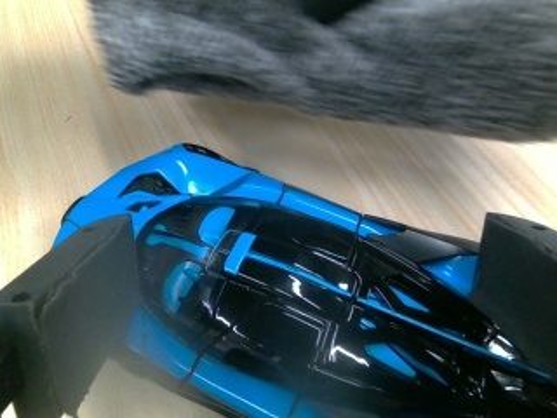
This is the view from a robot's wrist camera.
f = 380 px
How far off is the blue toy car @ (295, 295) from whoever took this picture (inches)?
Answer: about 3.2 inches
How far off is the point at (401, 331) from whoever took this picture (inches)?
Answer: about 3.1 inches
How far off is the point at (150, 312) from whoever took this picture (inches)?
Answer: about 3.4 inches
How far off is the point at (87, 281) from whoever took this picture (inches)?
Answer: about 2.7 inches
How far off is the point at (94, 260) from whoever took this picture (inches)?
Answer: about 2.8 inches
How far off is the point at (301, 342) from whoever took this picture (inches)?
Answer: about 3.1 inches
